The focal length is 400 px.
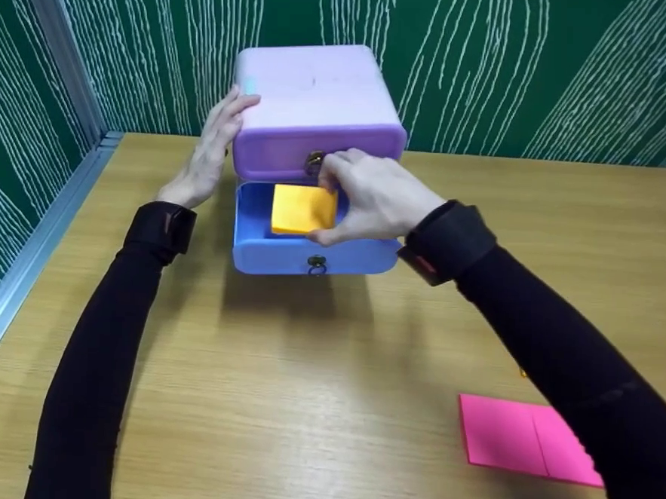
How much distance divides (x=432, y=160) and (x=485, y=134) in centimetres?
13.7

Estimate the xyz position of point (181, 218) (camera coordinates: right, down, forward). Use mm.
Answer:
(-173, -36, 436)

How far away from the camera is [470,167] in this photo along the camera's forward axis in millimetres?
766

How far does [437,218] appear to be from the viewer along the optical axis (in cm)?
38.6

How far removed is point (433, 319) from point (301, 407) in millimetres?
219

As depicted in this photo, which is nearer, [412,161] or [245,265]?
[245,265]

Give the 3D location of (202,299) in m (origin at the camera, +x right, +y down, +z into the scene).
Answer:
(-0.183, 0.071, 0.538)

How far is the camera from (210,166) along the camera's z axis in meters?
0.424

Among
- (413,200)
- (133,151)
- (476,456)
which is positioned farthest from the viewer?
(133,151)

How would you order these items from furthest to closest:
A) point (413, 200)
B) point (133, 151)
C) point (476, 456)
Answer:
point (133, 151) > point (476, 456) > point (413, 200)

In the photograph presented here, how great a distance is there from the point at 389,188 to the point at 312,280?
0.745 feet

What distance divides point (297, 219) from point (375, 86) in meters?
0.199

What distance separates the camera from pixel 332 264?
492 mm

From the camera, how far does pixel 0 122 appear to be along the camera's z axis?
538 millimetres

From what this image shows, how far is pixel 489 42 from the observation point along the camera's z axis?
2.281ft

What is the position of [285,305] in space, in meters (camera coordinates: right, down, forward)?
(-0.067, 0.078, 0.551)

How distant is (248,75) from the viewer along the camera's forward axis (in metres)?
0.503

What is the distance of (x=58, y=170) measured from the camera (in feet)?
2.298

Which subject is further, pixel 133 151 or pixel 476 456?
pixel 133 151

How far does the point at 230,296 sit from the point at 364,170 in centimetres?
26.8

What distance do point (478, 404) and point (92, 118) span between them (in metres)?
0.847

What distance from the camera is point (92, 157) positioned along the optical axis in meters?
0.762
